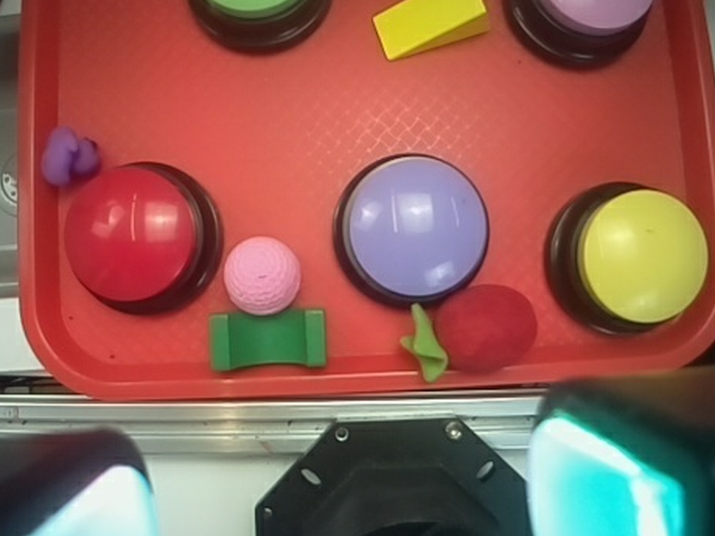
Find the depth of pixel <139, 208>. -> Maybe 27.1 cm.
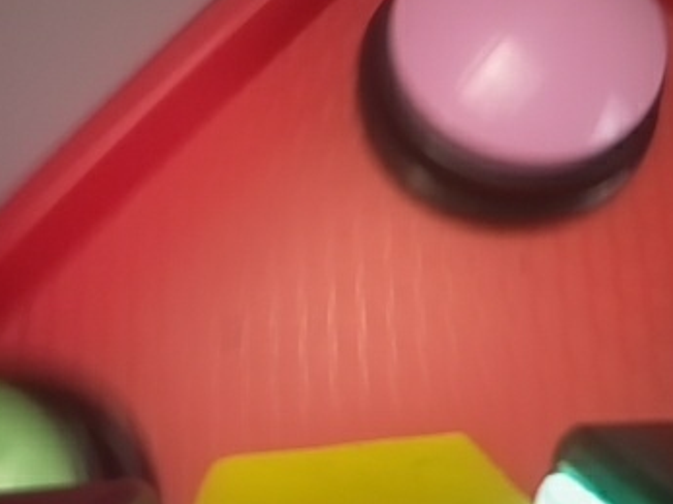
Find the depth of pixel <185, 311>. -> Maybe 19.0 cm.
